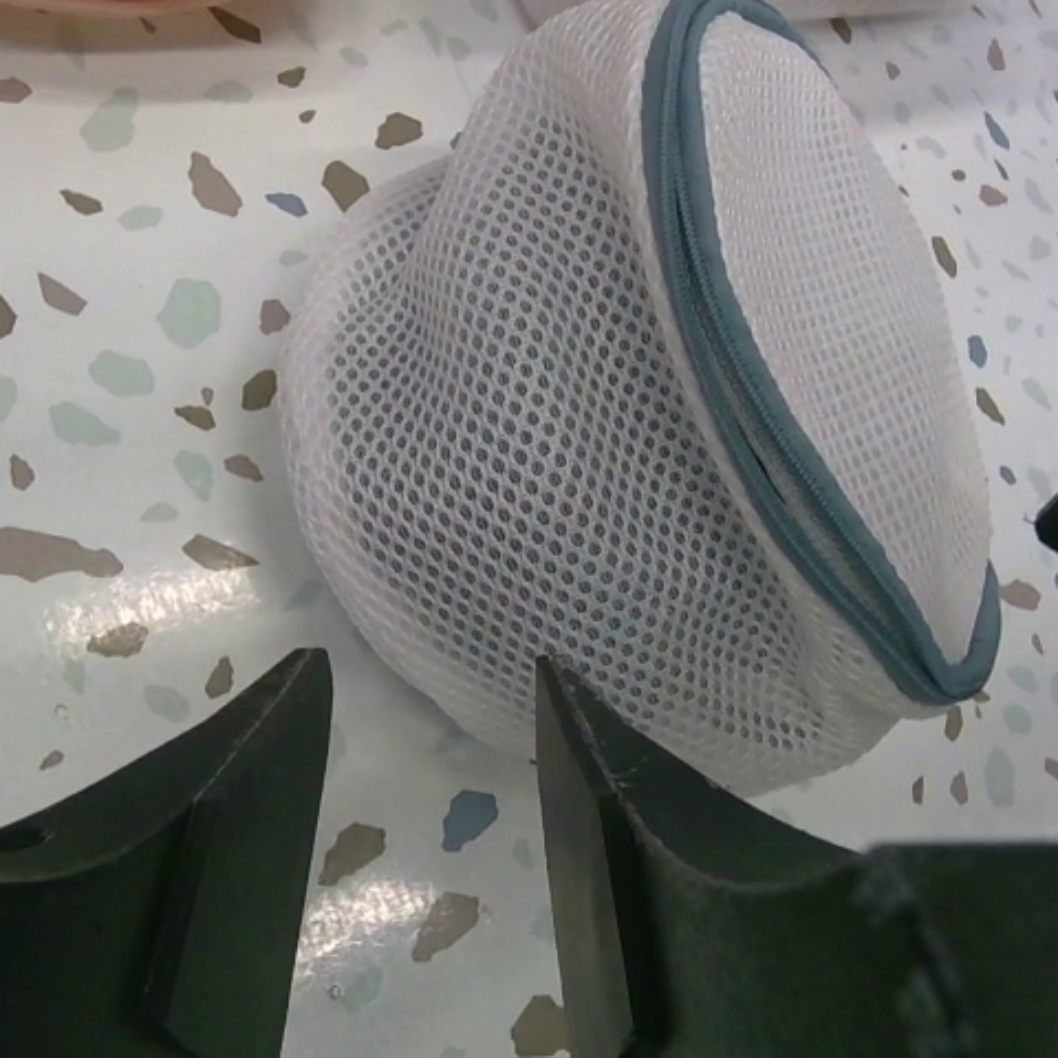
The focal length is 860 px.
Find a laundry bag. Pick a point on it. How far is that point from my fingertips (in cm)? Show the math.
Where the fingertips would meet: at (431, 678), depth ≈ 14.8 cm
Laundry bag: at (629, 419), depth ≈ 16.5 cm
Ahead = object depth - fingertip depth = 16.5 - 14.8 = 1.7 cm
Right of the fingertips ≈ 3.7 cm
Down from the fingertips ≈ -4.7 cm
Total distance = √(ahead² + right² + down²) = √(1.7² + 3.7² + (-4.7)²) = 6.2 cm
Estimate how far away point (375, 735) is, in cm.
22.1
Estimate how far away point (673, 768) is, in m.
0.10
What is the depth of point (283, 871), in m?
0.11
